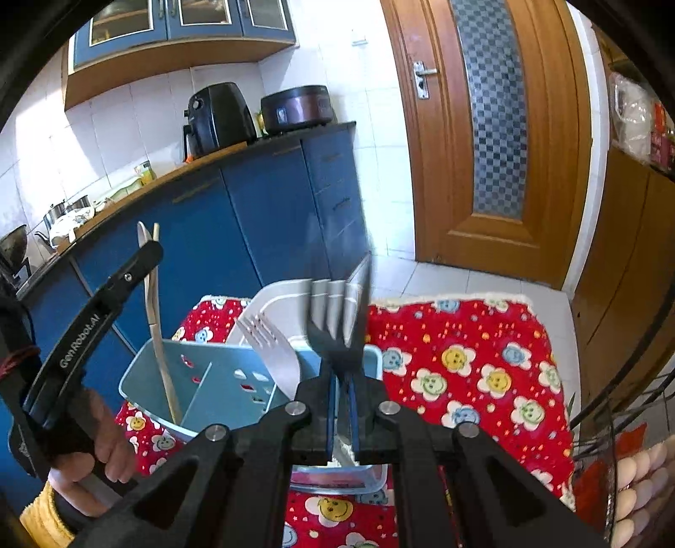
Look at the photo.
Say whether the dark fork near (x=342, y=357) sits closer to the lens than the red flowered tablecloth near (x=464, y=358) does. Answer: Yes
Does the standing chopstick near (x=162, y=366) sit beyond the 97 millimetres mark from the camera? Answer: Yes
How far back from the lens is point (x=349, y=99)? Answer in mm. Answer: 999 millimetres
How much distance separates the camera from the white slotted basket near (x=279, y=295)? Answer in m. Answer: 0.305 metres
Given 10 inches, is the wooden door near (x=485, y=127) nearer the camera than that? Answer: No
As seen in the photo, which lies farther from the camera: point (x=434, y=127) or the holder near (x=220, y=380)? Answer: Point (x=434, y=127)
